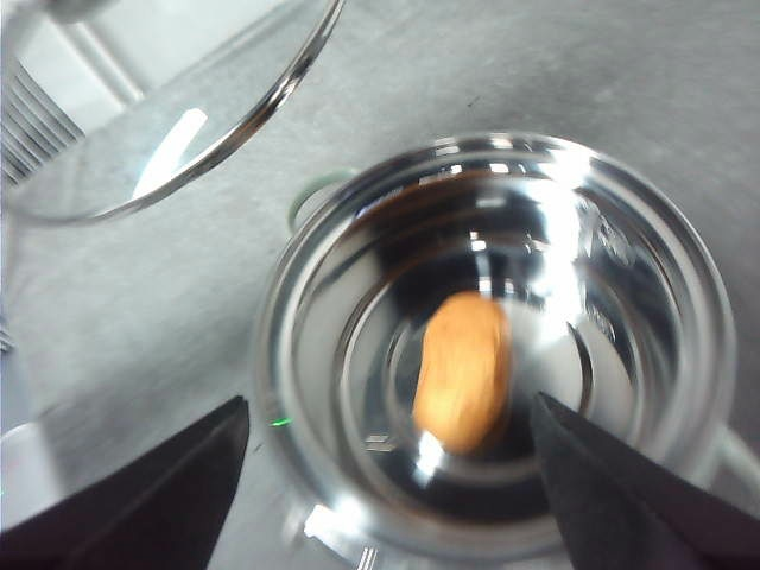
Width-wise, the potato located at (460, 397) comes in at 4.9cm.
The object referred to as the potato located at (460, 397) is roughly 9.3cm long.
